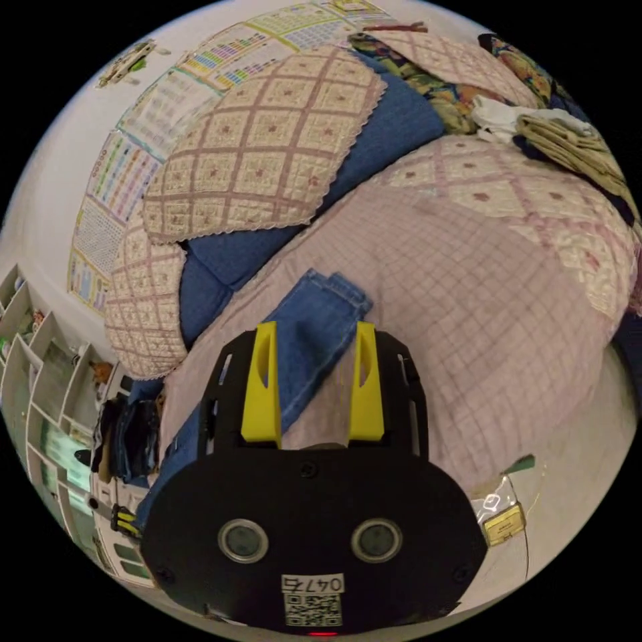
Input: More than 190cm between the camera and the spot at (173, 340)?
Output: No.
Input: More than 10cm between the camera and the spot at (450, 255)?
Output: Yes.
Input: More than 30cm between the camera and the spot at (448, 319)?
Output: No.
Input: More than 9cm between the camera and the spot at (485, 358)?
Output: Yes.
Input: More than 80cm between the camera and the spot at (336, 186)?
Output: No.
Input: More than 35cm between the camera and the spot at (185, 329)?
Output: Yes.
